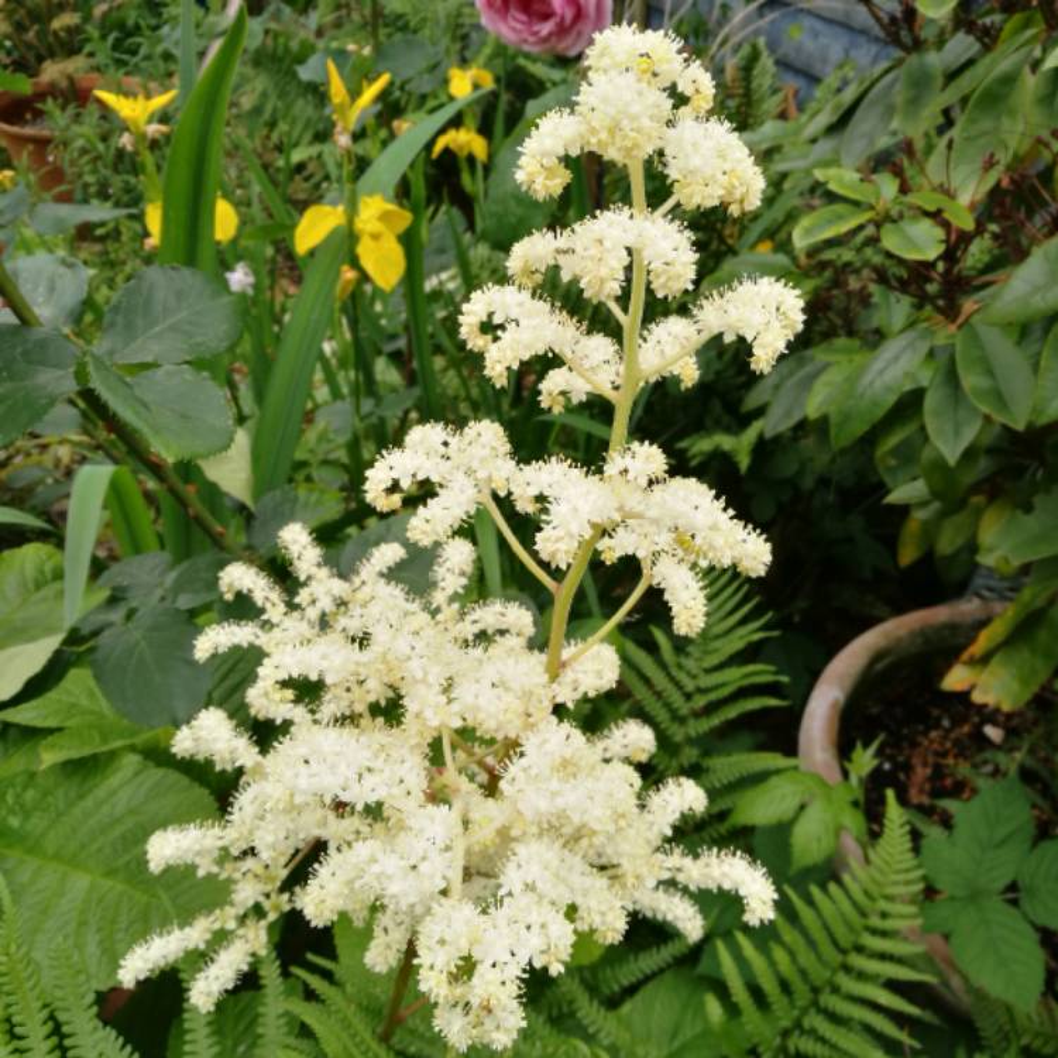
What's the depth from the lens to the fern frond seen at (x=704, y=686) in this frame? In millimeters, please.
903 millimeters
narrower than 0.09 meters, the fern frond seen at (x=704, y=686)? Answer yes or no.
no
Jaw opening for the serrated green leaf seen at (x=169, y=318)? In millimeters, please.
42 millimeters
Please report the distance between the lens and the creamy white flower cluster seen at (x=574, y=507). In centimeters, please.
57.8 centimeters
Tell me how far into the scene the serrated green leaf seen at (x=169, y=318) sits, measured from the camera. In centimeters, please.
68.2 centimeters
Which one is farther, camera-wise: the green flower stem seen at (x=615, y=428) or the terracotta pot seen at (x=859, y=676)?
the terracotta pot
